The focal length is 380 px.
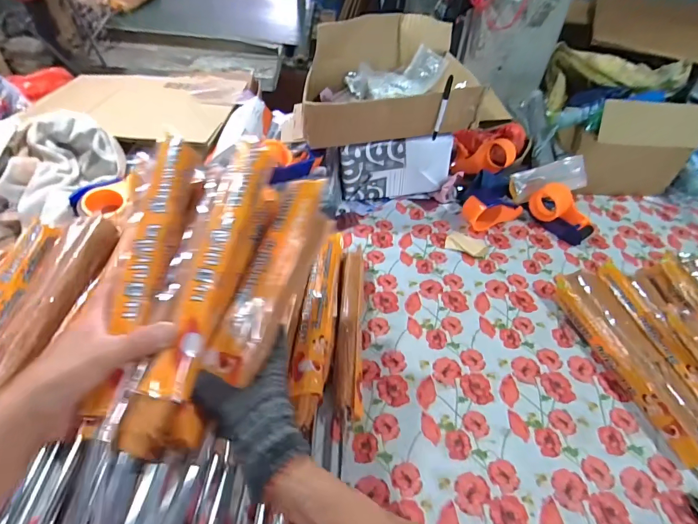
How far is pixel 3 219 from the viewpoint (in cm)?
74.8

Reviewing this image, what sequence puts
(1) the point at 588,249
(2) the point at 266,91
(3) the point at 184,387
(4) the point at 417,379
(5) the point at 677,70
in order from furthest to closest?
1. (2) the point at 266,91
2. (5) the point at 677,70
3. (1) the point at 588,249
4. (4) the point at 417,379
5. (3) the point at 184,387

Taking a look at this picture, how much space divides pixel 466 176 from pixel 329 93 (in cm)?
37.9

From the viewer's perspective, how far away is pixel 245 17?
192.3cm

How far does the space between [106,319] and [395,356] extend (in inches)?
16.86

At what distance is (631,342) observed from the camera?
647mm

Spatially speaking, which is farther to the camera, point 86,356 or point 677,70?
point 677,70

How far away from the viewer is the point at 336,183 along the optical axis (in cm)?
85.5

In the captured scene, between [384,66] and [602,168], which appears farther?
[602,168]

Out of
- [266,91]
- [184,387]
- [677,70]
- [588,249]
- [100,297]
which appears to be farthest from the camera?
[266,91]

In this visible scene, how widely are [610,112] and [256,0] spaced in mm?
1727

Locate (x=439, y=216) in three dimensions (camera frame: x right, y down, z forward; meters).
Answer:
(0.216, -0.108, 0.910)

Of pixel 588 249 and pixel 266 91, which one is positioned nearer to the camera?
pixel 588 249

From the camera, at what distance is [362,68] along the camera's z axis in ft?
2.87

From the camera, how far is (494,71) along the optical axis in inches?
48.39

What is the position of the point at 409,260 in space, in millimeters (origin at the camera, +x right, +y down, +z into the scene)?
(126, -3, 796)

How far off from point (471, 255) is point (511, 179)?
0.27 meters

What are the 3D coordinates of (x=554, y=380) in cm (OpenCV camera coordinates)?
(33.5, 19.4, 62.3)

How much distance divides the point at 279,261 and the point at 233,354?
0.373ft

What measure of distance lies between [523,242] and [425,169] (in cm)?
27.5

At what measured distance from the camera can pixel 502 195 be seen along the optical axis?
3.052ft

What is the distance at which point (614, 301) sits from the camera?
2.330 feet

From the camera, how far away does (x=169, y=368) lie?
308mm
